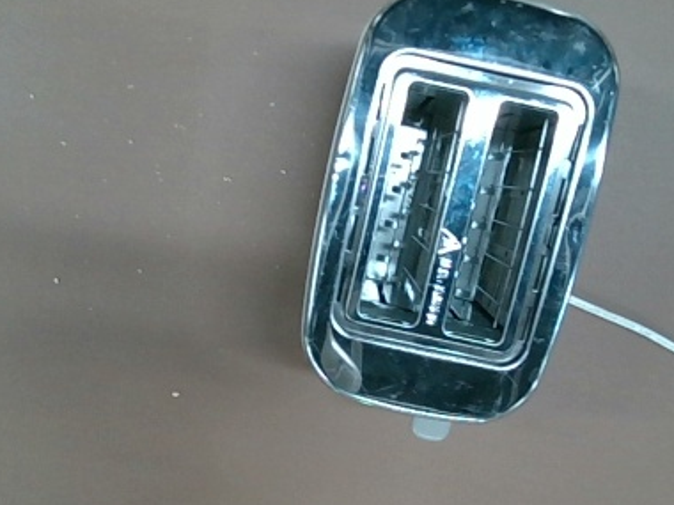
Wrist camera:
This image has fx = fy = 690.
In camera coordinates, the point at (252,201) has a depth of 0.582 meters.
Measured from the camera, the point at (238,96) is 0.573 meters away.
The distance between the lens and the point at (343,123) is 0.402 meters.
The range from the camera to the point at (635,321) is 0.585 meters.
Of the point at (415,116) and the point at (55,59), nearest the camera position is the point at (415,116).
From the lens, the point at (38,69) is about 0.574 meters away.
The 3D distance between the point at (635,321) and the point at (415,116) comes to 0.287 meters.
